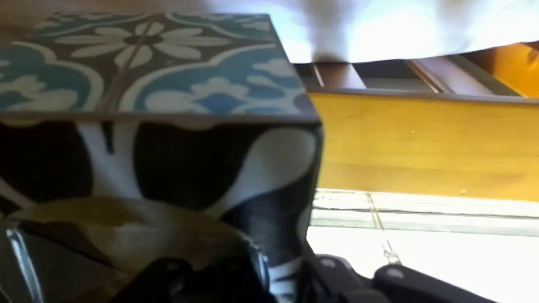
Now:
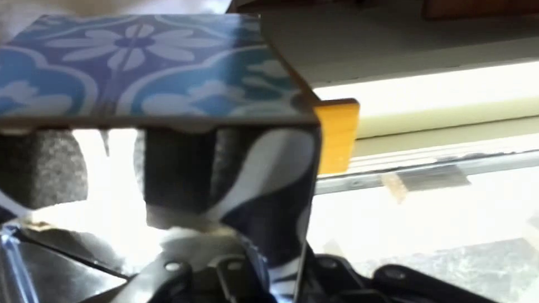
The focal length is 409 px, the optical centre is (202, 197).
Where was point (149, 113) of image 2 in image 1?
moved
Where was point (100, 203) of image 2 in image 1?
moved
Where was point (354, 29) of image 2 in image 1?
out of view
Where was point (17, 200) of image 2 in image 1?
moved
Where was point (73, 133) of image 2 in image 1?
moved
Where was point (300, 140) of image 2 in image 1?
moved
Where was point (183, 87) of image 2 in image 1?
moved
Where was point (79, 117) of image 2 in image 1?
moved
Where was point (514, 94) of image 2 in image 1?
out of view
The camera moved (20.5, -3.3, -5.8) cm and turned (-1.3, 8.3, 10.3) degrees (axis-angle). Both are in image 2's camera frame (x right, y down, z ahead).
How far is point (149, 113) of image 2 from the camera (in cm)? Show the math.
Same point in image 1: it moved, so can't triangulate
Depth ≈ 10.3 cm
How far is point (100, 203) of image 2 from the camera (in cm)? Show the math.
Same point in image 1: it moved, so can't triangulate
Depth ≈ 11.5 cm
